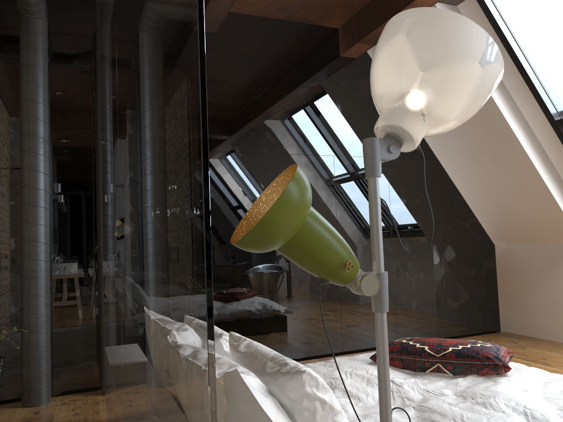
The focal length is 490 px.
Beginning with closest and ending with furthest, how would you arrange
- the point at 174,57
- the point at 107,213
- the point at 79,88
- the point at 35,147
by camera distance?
1. the point at 174,57
2. the point at 107,213
3. the point at 35,147
4. the point at 79,88

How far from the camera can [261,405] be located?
4.02ft

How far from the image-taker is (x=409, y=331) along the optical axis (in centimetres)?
522

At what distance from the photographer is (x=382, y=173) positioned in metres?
5.24

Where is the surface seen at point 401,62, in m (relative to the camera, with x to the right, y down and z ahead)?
(0.22, -0.28, 0.92)

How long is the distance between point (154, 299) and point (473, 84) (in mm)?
801

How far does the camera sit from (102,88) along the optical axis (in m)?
3.02

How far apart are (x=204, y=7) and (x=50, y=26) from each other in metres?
1.29

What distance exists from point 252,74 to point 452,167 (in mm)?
2442

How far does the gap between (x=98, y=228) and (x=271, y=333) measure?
6.05ft

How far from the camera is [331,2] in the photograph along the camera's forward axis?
459 cm

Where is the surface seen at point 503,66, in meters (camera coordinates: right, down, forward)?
(0.43, -0.28, 0.95)

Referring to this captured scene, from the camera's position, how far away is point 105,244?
3006 millimetres

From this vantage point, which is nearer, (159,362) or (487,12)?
(159,362)

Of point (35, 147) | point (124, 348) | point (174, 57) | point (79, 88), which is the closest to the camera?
point (174, 57)

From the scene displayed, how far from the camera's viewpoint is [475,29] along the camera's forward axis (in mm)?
892

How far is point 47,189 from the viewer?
12.4 feet

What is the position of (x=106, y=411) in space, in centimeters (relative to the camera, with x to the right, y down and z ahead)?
(-112, 128, 313)

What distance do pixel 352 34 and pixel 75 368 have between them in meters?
3.98

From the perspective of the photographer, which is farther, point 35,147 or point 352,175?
point 352,175

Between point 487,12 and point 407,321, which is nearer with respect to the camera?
point 487,12

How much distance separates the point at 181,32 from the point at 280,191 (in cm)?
34

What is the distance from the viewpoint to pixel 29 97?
3.73m
